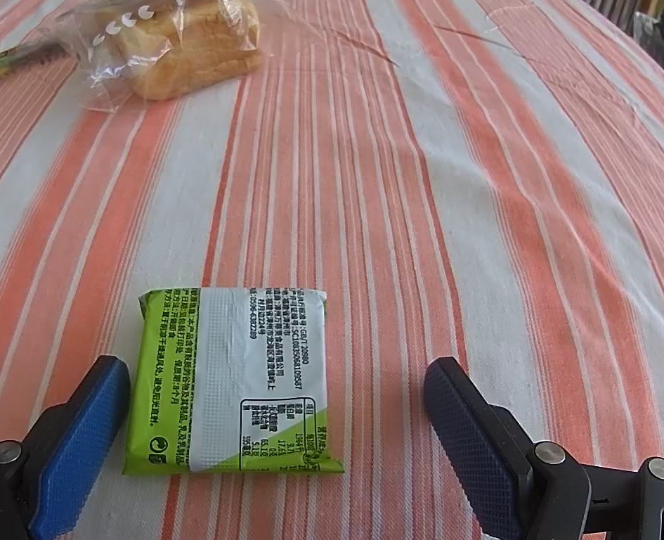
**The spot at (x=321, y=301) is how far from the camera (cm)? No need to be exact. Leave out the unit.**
13

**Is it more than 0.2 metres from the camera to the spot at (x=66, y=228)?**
no

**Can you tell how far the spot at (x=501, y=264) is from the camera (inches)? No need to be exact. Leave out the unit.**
6

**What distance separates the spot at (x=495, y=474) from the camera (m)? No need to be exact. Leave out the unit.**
0.07

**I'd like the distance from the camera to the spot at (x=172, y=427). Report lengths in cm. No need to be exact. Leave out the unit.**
10

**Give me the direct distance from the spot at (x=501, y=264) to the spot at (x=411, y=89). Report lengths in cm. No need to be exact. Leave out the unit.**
11

